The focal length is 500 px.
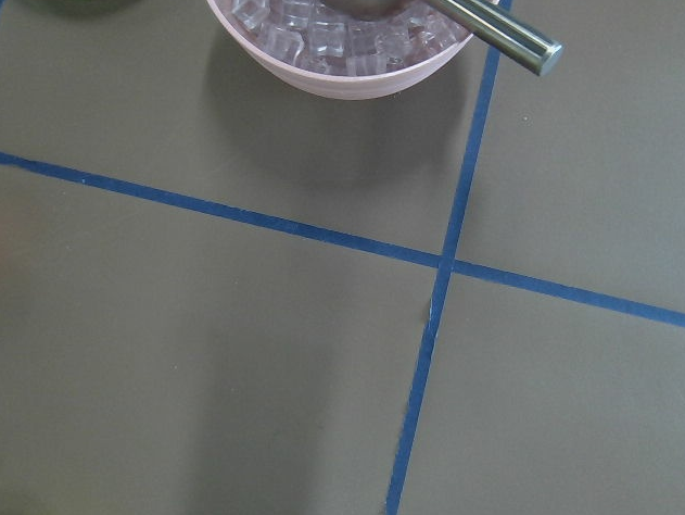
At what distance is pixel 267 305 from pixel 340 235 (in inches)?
3.08

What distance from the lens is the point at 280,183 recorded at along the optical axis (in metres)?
0.396

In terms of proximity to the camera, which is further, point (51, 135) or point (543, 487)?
point (51, 135)

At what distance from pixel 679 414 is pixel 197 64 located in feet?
1.513

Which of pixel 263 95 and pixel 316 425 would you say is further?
pixel 263 95

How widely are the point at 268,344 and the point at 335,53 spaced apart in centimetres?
21.7

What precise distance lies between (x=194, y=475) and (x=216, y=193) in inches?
8.44

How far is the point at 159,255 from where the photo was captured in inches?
15.43

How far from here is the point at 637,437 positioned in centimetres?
37.0

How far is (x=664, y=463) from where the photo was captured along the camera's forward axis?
0.368 meters

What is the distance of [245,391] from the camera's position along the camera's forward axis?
38.0cm

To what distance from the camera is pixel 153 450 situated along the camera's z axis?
37.7 cm

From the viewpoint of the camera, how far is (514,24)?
0.275 meters

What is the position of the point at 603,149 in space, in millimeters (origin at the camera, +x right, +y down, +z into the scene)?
(205, -85, 392)

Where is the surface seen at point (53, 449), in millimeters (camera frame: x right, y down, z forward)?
(-219, 145, 379)

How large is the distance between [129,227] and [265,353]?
0.480 feet

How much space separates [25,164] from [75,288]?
0.110 m

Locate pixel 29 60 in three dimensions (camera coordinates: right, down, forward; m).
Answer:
(-0.258, -0.163, 0.411)

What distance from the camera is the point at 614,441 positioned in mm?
370

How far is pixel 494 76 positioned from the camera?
0.400 m
